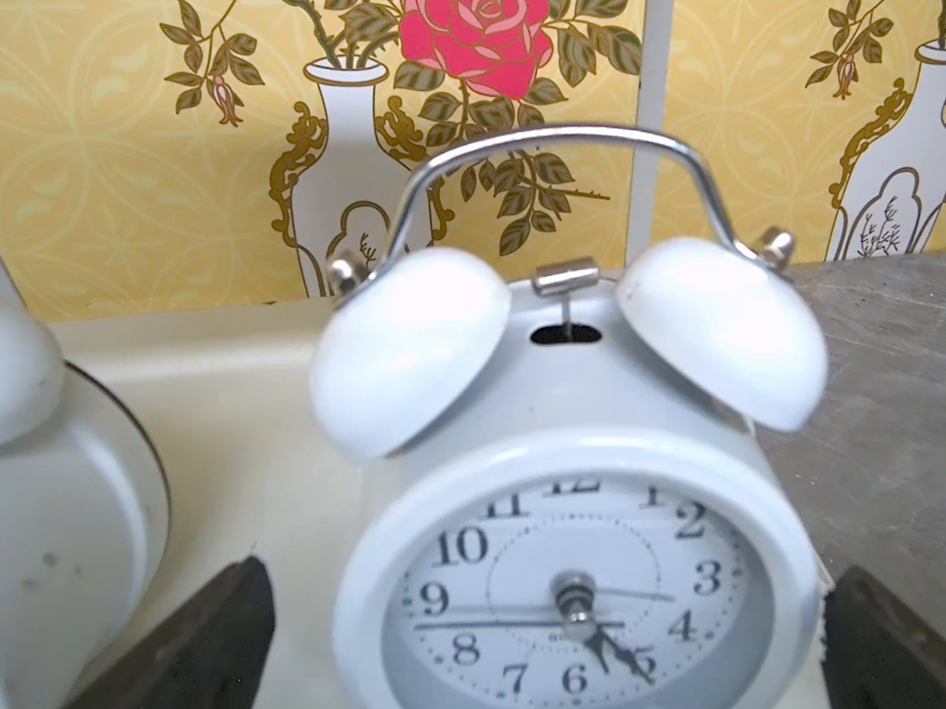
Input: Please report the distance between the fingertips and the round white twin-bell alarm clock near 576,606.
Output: About 8 millimeters from the round white twin-bell alarm clock near 576,606.
